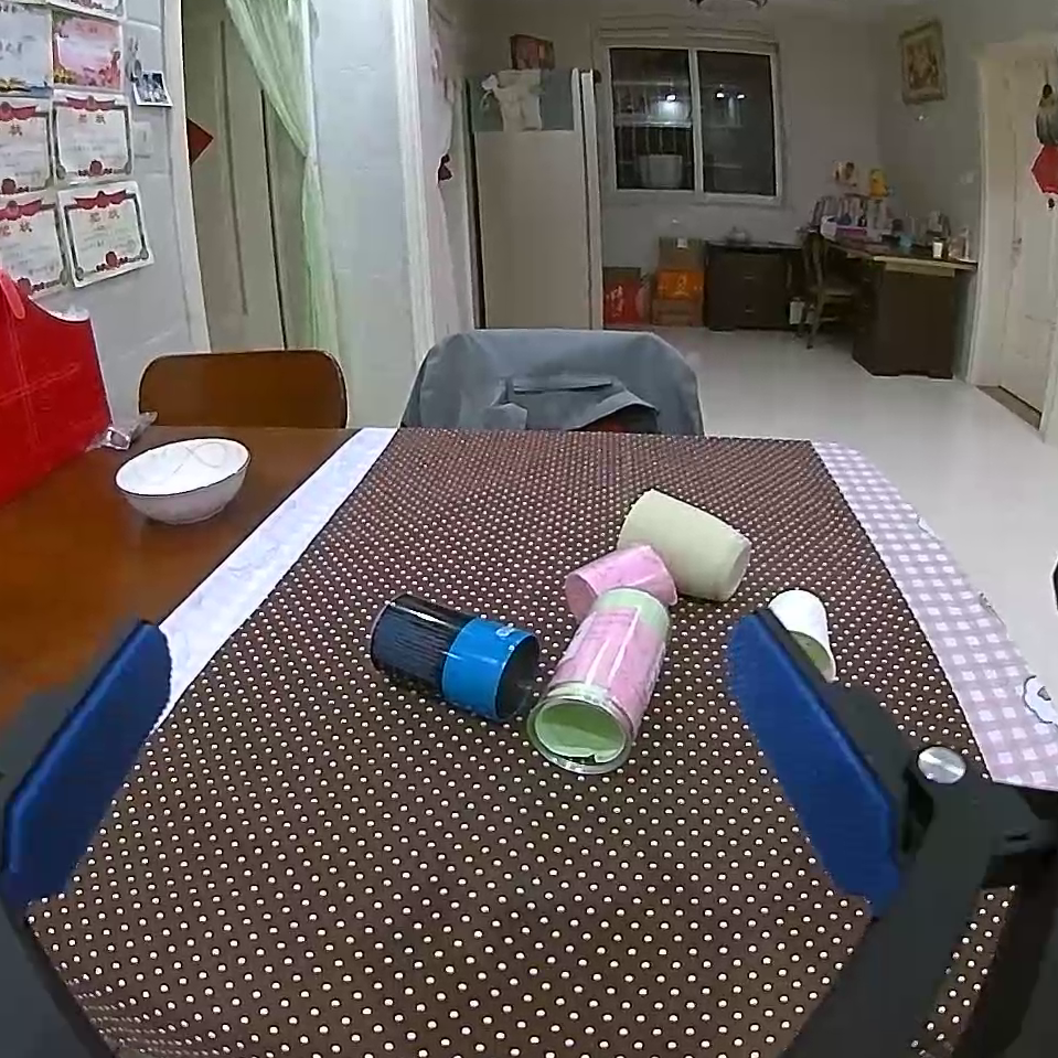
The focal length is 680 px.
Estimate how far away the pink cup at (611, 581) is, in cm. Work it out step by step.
Actual size ≈ 8.3 cm
Edge pixels: (565, 589), (669, 573)
Size in pixels = √((669 - 565)² + (589 - 573)²) = 105 px
Depth = focal length × actual size / size in pixels = 680 × 8.3 / 105 = 53.8 cm
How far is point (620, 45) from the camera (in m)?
4.313
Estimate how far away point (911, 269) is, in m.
3.129
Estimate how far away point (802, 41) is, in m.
3.933
